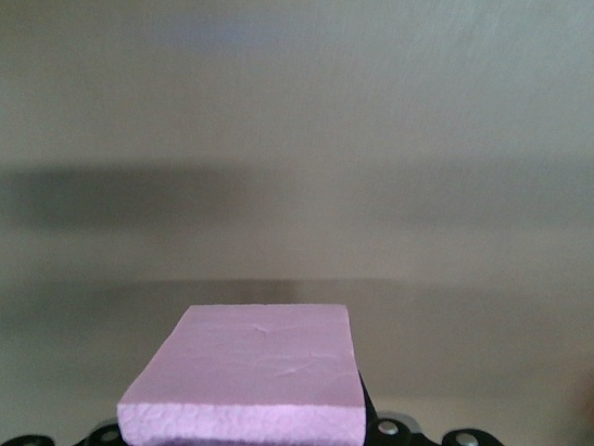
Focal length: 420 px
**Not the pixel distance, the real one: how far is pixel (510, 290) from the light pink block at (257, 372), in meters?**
0.16 m

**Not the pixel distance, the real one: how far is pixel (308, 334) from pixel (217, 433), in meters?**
0.04 m

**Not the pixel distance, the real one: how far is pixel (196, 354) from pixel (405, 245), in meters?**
0.12 m

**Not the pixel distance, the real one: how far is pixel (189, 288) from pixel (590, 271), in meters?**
0.20 m

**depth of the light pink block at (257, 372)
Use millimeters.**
111 mm

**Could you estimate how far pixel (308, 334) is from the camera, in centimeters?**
13 cm

